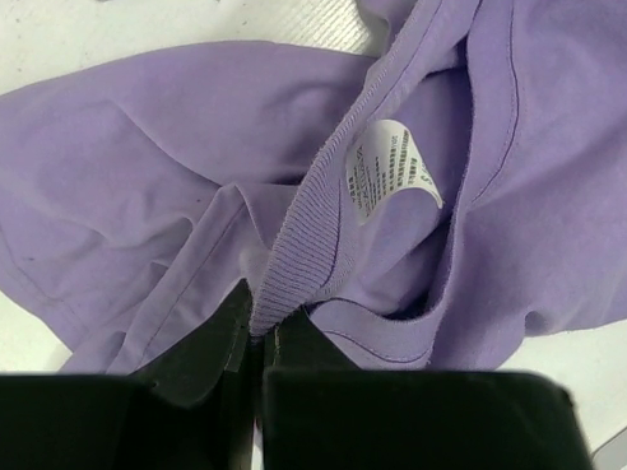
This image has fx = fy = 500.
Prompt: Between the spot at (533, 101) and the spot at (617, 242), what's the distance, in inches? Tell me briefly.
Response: Just about 2.5 inches.

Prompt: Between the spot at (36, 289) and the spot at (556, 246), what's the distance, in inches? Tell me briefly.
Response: Just about 10.2 inches.

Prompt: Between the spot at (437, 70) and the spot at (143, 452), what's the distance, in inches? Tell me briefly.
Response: Just about 7.9 inches.

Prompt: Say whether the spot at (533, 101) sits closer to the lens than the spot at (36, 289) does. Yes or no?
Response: yes

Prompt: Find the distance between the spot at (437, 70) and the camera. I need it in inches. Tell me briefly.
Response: Depth: 8.2 inches.

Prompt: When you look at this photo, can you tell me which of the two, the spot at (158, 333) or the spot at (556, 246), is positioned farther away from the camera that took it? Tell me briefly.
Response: The spot at (158, 333) is further.

